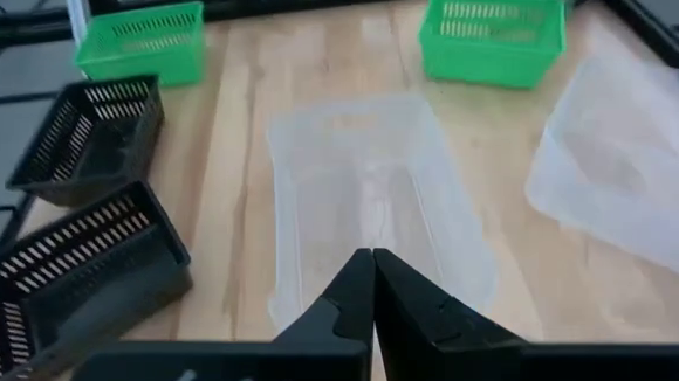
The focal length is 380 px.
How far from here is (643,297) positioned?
0.931ft

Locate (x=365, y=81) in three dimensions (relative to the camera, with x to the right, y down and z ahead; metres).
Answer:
(0.032, -0.132, 0.460)

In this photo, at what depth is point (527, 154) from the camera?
37.5cm

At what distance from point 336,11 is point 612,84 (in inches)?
14.45

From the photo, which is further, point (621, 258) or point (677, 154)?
point (677, 154)

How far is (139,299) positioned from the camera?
0.271 meters

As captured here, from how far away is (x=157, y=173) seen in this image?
39.6cm

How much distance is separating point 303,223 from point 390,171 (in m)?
0.100

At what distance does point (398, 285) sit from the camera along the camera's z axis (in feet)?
0.259

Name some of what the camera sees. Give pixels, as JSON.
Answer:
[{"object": "clear basket", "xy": [368, 185]}]

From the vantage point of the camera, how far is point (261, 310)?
299 mm

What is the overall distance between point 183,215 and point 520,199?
31.4 cm

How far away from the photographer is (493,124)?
15.82 inches

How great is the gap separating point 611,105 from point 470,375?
466mm

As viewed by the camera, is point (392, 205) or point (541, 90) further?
point (541, 90)

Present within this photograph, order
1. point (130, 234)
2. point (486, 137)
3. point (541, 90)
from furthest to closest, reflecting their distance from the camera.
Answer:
1. point (541, 90)
2. point (486, 137)
3. point (130, 234)

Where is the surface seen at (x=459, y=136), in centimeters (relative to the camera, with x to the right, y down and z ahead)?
(12.4, -5.6, 39.5)

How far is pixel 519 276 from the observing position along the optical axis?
300 mm
